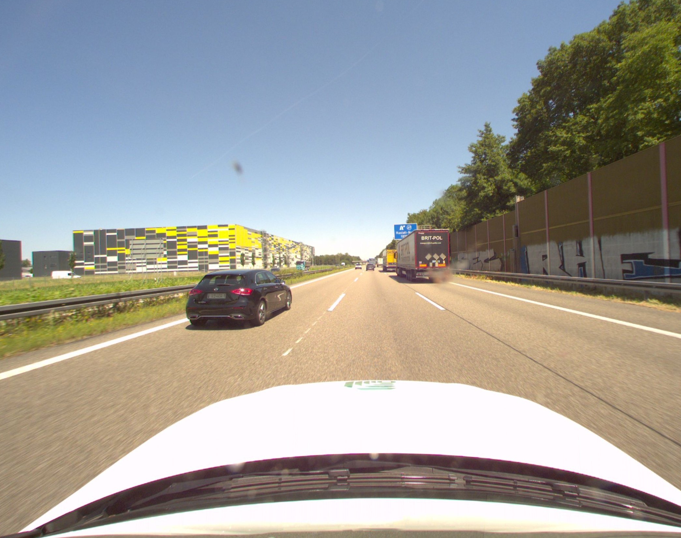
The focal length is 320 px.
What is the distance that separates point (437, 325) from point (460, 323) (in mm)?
735

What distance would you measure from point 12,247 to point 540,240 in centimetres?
10441

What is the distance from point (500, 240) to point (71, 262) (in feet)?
290

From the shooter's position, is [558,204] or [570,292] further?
[558,204]

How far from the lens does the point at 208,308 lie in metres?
5.77

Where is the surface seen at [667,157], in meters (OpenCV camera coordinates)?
(12.49, -4.19, 10.98)

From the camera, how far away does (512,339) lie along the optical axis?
5995mm

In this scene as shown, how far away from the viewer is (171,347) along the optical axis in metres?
6.13

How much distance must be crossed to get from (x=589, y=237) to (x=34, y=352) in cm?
2090

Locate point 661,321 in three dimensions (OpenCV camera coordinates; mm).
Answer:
(7891, 1270, 7166)

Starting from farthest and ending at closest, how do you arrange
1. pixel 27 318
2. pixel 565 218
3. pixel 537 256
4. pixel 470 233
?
1. pixel 470 233
2. pixel 537 256
3. pixel 565 218
4. pixel 27 318

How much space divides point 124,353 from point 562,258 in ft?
68.4

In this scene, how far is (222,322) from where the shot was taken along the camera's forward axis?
6.33 metres

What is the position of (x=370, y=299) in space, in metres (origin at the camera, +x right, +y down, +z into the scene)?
(1.36, 1.29, 13.71)

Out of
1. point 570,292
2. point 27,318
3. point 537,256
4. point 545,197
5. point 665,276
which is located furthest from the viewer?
point 537,256

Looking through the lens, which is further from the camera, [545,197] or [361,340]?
[545,197]

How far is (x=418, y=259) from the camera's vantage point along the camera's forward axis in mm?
21927

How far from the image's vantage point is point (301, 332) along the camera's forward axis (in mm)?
7332

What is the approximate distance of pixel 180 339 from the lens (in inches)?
274

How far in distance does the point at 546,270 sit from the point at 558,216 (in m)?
3.63

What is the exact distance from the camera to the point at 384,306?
1122 centimetres

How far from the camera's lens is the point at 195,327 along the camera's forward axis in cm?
568
